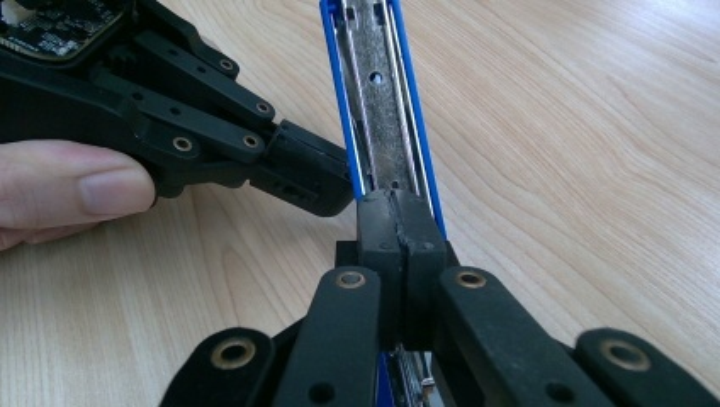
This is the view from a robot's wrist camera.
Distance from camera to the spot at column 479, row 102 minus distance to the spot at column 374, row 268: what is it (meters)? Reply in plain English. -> Relative to the camera, the spot at column 479, row 102 is deeper than the spot at column 374, row 268 by 0.13 m.
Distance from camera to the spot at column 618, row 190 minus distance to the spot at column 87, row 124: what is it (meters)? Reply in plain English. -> Relative to the camera, the spot at column 618, row 190 is deeper than the spot at column 87, row 124 by 0.08 m.
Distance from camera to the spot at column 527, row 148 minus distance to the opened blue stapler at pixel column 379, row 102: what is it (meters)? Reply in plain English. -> Relative to the camera, the spot at column 527, row 148 is deeper than the opened blue stapler at pixel column 379, row 102 by 0.09 m.
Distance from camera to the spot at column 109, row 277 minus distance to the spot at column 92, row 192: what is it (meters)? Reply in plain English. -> Relative to the camera, the spot at column 109, row 277 is deeper than the spot at column 92, row 192 by 0.06 m.
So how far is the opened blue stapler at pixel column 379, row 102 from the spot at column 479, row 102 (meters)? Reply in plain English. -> A string stretched from the opened blue stapler at pixel column 379, row 102 to the spot at column 479, row 102 would measure 0.13 m.
